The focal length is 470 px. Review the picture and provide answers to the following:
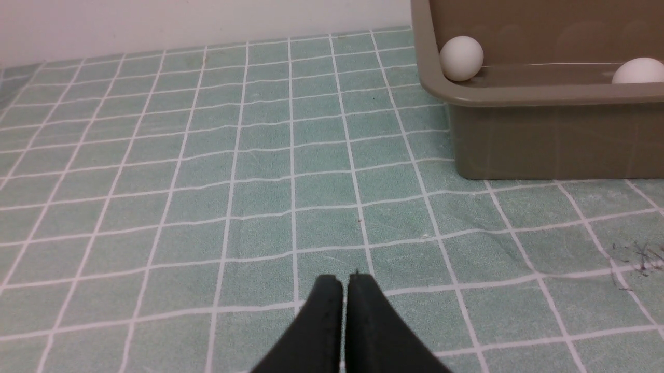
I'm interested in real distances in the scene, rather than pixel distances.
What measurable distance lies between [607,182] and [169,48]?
0.466 metres

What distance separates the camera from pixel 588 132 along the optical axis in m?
0.291

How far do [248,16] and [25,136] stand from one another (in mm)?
259

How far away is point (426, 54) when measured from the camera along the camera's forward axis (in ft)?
1.015

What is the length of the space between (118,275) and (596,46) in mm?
453

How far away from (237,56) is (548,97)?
356mm

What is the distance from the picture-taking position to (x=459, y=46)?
0.414 meters

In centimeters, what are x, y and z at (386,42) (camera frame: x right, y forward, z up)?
(5.8, 52.0, 16.7)

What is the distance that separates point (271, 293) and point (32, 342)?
135 mm

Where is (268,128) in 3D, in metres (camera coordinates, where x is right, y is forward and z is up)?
(-0.058, 0.413, 0.057)

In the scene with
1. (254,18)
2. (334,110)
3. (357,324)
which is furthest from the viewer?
(254,18)

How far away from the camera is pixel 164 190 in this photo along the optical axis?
35.6cm

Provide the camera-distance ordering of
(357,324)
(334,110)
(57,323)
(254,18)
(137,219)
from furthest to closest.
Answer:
(254,18), (334,110), (137,219), (57,323), (357,324)

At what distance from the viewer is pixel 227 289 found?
0.283m

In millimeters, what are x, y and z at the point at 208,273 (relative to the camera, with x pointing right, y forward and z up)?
(-79, 293, -51)

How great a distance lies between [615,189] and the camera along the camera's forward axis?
1.058 ft

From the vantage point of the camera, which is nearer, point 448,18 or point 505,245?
point 505,245

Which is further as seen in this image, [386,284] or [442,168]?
[442,168]

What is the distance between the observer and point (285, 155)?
38.0 cm

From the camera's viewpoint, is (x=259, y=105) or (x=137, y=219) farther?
(x=259, y=105)

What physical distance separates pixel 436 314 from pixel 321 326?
0.188m

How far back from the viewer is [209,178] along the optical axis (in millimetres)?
363

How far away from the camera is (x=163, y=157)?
0.389m
